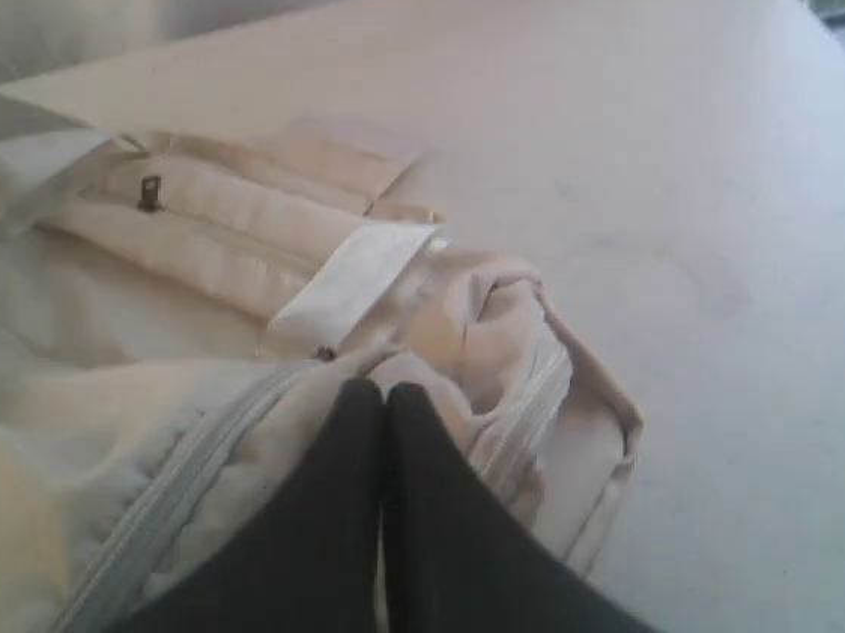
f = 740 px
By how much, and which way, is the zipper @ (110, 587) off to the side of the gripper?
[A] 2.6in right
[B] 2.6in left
[B] 2.6in left

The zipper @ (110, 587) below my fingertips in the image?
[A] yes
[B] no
[A] yes

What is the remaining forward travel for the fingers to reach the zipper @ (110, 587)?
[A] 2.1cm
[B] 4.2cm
[B] 4.2cm

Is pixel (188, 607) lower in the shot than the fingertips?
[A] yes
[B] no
[A] yes

